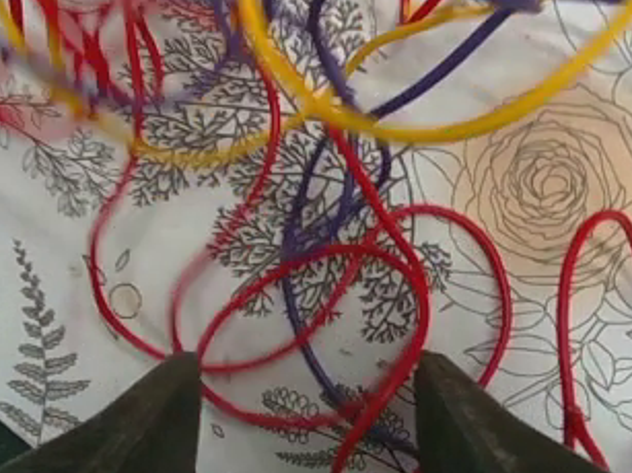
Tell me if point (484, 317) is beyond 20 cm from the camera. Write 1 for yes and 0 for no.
0
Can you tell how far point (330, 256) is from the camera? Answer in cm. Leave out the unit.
16.3
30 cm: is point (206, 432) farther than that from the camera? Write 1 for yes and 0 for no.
0
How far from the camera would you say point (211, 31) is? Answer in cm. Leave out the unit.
17.0
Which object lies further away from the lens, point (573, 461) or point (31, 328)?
point (31, 328)
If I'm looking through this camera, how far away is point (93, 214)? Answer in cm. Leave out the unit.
17.2
